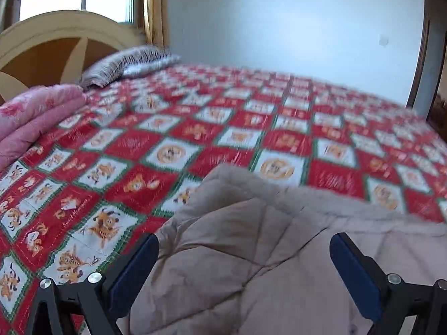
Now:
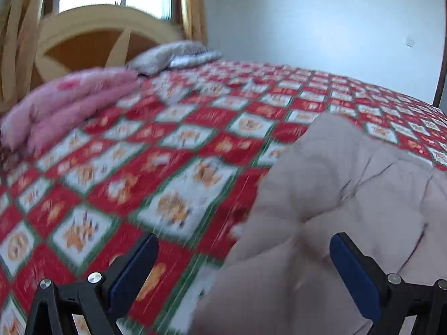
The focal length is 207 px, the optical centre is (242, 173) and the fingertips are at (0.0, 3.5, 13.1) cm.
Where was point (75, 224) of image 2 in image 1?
[5, 272]
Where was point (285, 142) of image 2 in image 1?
[201, 178]
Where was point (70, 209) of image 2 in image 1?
[3, 256]
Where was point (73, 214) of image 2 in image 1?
[5, 262]
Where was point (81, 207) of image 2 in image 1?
[10, 255]
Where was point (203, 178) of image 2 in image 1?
[100, 232]
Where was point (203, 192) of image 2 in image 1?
[97, 250]
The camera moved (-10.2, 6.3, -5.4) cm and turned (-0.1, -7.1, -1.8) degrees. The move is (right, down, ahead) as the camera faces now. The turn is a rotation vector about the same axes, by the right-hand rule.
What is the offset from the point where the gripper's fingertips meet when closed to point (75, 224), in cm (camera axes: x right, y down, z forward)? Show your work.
Match in image 1: (5, 272)
Lens distortion: too large to triangulate
Estimated depth ≈ 19.8 cm
Right of the camera ≈ -22.0 cm
Down from the camera ≈ 6.6 cm
From the fingertips = (right, down, depth) - fingertips = (-22.0, 6.6, 19.8) - (0.0, 3.5, 13.1) = (-22.0, 3.1, 6.7) cm
Is that point where the fingertips would close? no
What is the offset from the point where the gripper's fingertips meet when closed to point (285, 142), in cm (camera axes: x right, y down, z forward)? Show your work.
Match in image 1: (201, 178)
Lens distortion: small
With the camera's turn undone = (201, 178) rotated by (0.1, 7.1, 1.8) degrees = (227, 177)
Shift in x = 227 - 285 = -58 px
Pixels from centre = 227 - 242 = -15 px
Depth = (focal length · move right - pixels from centre · move ahead) / shift = (207 · (-10.2) - (-15) · (-5.4)) / (-58) = (-2111.4 - 81) / (-58) = -2192.4 / (-58) = 37.8 cm
Right of the camera = (x - centre x) · depth / focal length = (285 - 242) · 37.8 / 207 = 7.9 cm
Down from the camera = (y - centre y) · depth / focal length = (142 - 173) · 37.8 / 207 = -5.7 cm
From the fingertips = (right, down, depth) - fingertips = (7.9, -5.7, 37.8) - (0.0, 3.5, 13.1) = (7.9, -9.2, 24.7) cm
Is that point where the fingertips would close? no
